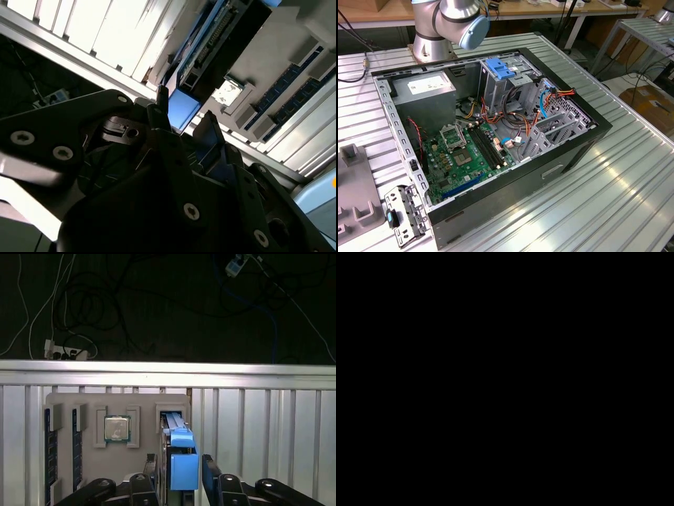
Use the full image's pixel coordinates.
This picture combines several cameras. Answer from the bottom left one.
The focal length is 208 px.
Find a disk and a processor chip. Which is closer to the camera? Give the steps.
Disk: pixel (178, 464), depth ≈ 15.0 cm
Processor chip: pixel (116, 429), depth ≈ 28.7 cm
Compare the depths: 15.0 < 28.7
Closer to the camera: disk
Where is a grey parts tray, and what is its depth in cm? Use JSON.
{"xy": [142, 428], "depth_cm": 29.8}
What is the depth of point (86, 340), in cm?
112.9
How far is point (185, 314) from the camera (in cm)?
113.2
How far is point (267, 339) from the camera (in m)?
1.150
